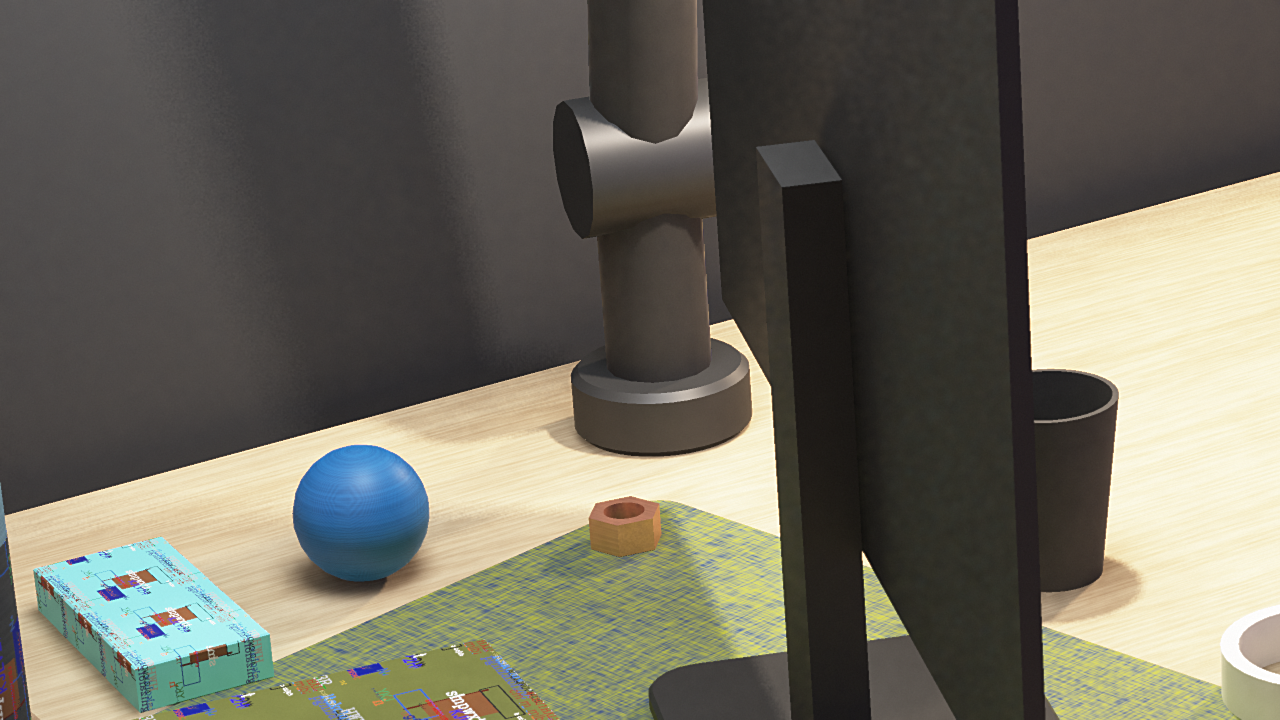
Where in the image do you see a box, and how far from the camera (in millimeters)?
(153,624), 2020 millimeters

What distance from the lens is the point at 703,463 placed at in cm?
222.0

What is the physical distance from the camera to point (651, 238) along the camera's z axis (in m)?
2.207

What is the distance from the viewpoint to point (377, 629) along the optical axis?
2.054 meters

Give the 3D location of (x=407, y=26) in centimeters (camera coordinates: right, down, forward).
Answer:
(-12.3, -17.7, 229.5)

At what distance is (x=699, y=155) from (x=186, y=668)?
398 mm

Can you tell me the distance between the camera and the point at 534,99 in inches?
92.40

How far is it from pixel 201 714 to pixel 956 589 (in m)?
0.424

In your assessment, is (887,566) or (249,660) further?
(249,660)

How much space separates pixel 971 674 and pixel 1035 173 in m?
0.942

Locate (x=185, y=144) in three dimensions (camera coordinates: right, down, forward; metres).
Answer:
(-0.236, -0.112, 2.248)

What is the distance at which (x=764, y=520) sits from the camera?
2.145 metres

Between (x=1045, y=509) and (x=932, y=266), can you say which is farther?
(x=1045, y=509)

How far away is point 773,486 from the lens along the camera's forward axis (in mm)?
2185

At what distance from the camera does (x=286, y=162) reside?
2281 millimetres

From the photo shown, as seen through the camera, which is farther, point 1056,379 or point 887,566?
point 1056,379

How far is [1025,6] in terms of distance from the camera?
249.6 cm

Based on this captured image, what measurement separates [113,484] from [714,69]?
0.438 meters
